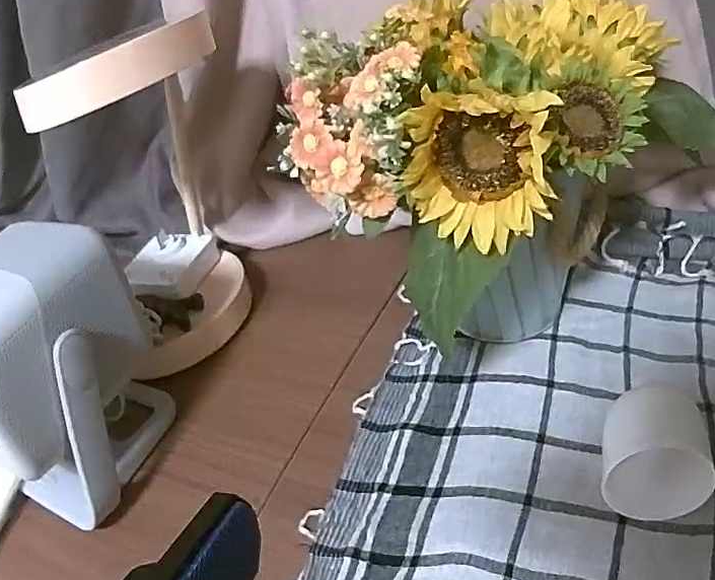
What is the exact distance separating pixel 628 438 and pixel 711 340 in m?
0.185

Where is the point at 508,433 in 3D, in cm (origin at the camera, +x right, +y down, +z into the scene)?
(10.2, 9.9, 41.3)

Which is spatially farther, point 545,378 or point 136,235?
point 136,235

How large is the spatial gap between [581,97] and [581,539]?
10.21 inches

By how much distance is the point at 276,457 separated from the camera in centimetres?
45.0

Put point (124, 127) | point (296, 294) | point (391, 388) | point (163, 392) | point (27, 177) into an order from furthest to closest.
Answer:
1. point (27, 177)
2. point (124, 127)
3. point (296, 294)
4. point (163, 392)
5. point (391, 388)

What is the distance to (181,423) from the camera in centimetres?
50.3

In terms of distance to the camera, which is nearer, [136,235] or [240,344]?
[240,344]

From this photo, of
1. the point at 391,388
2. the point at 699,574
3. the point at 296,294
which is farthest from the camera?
the point at 296,294

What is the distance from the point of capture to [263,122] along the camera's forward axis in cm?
69.4

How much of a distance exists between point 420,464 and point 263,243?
37.7 cm

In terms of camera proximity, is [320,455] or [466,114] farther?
[320,455]

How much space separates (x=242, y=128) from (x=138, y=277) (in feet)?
0.681

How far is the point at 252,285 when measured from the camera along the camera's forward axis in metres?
0.651

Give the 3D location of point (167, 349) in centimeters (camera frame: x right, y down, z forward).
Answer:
(-17.2, 5.0, 54.0)

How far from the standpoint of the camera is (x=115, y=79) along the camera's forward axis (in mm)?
404

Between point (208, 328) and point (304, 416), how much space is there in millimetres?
136

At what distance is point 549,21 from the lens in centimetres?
37.3

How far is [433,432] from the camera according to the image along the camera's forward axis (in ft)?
1.411

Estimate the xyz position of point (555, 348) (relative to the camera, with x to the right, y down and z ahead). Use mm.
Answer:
(155, 46, 473)

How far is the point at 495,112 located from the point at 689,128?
19.9cm

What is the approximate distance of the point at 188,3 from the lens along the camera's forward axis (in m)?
0.584

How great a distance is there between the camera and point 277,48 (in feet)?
2.098
